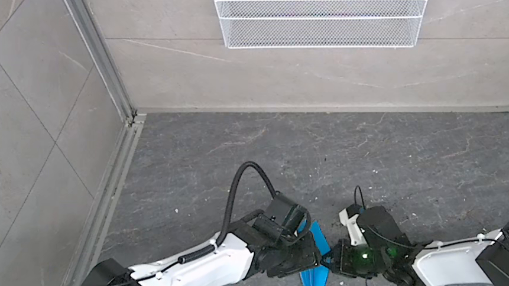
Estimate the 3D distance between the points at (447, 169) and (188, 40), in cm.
73.7
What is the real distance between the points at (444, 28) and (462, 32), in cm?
5.4
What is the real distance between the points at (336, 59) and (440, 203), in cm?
45.7
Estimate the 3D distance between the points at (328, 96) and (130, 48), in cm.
54.6
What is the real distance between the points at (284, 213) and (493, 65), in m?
0.78
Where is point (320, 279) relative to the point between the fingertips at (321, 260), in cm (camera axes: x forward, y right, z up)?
-2.6, -0.3, -3.3
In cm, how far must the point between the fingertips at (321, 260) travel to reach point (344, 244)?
11.0
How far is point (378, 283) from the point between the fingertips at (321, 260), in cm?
13.0
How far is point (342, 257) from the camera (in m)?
0.83
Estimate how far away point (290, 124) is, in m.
1.20
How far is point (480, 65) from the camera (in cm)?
116.1
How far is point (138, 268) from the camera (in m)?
0.49
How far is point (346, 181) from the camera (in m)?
1.08
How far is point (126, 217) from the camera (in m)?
1.01
